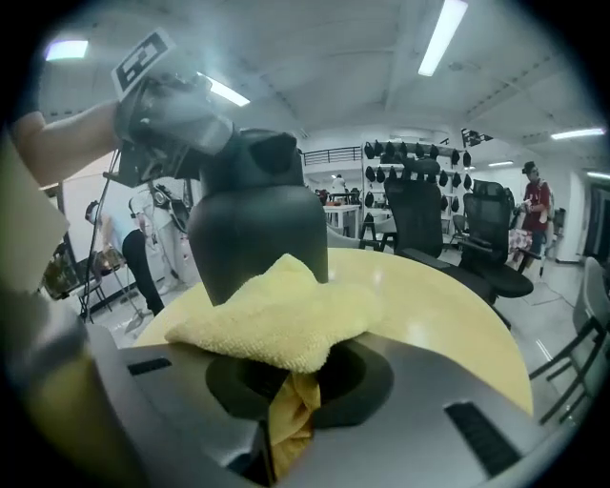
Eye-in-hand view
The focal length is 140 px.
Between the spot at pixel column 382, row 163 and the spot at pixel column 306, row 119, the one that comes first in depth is the spot at pixel column 382, row 163.
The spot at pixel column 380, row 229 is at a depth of 4.5 feet.
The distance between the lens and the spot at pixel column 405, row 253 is 2.0 feet.
